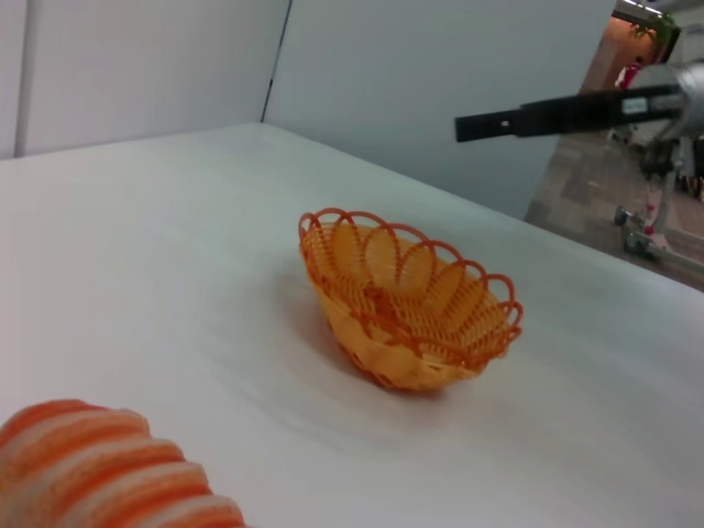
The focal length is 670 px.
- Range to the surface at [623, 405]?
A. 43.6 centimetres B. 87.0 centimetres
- A
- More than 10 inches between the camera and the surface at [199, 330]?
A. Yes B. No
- A
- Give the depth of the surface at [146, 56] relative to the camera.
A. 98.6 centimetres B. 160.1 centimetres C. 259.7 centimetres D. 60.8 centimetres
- D
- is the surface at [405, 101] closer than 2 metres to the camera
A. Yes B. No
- A
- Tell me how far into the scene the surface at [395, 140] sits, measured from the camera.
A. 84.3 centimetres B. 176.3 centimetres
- A
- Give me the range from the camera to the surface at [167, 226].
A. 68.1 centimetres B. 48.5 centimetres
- B
